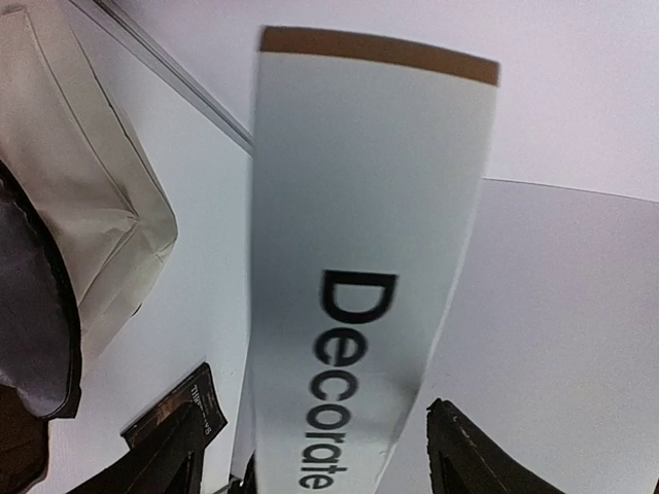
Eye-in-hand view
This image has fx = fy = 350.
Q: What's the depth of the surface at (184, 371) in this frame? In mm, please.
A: It's about 514 millimetres away.
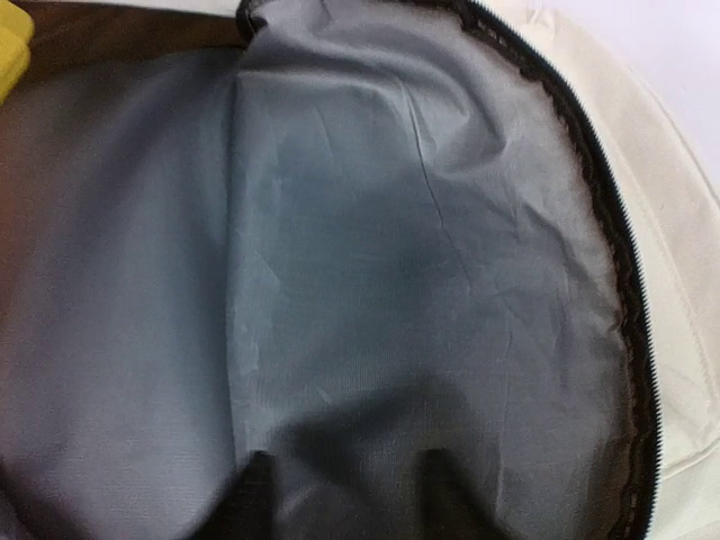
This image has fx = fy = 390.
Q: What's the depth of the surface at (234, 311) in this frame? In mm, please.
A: It's about 126 millimetres away.
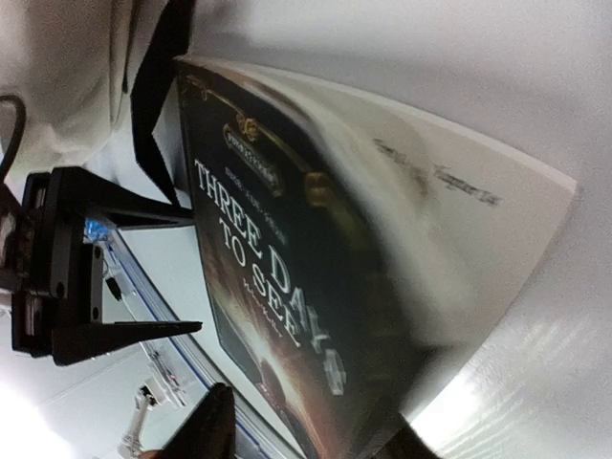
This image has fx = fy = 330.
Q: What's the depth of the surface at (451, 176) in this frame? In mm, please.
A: It's about 69 millimetres away.
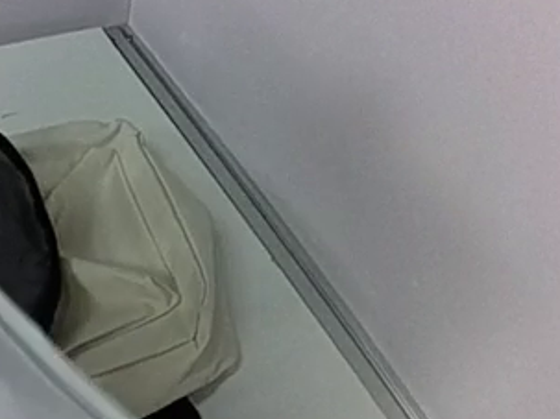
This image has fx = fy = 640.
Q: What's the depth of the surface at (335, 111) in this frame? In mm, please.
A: It's about 626 millimetres away.
